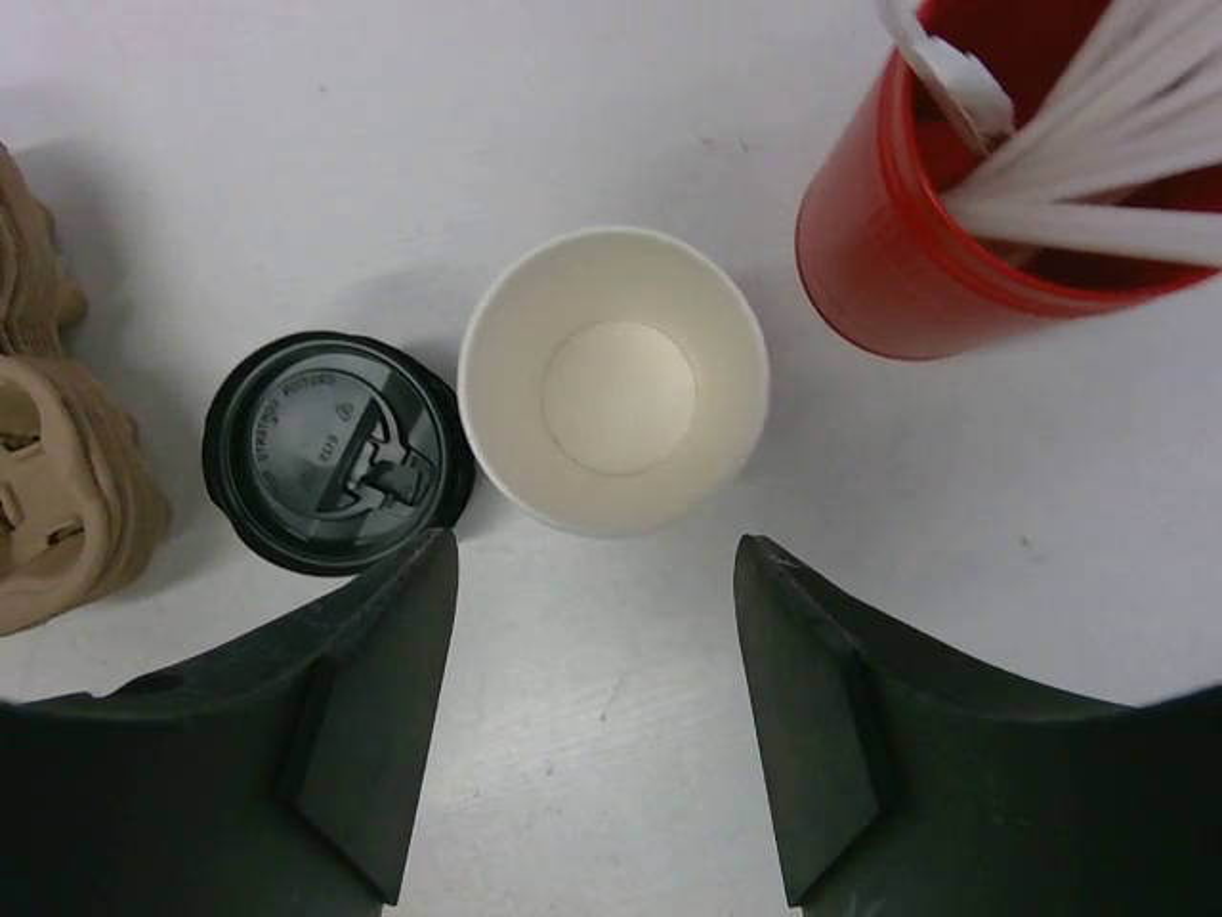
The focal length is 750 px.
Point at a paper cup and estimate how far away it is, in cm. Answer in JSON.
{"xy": [613, 367], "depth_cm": 29.7}
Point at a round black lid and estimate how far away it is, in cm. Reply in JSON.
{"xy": [337, 453], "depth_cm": 29.2}
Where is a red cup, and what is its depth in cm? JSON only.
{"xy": [898, 277], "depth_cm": 23.0}
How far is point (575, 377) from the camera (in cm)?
29.7
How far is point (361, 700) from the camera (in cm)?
9.4
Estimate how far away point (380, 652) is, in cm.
10.1
